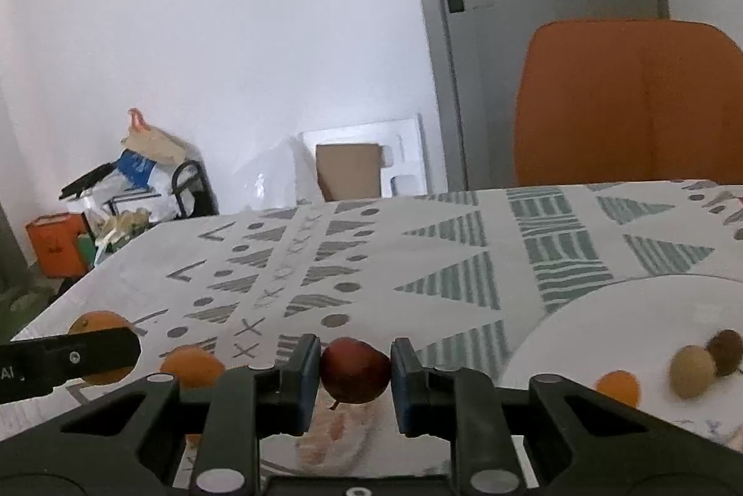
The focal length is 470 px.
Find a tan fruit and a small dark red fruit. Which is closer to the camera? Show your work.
Tan fruit: at (691, 369), depth ~ 18.4 cm
Small dark red fruit: at (355, 369), depth ~ 11.6 cm
Compare the depths: 11.6 < 18.4
Answer: small dark red fruit
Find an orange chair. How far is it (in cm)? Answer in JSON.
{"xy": [648, 102], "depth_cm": 60.6}
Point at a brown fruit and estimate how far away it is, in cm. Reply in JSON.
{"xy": [727, 350], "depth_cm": 18.2}
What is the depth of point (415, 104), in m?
1.612
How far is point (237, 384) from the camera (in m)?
0.087
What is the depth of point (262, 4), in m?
1.553
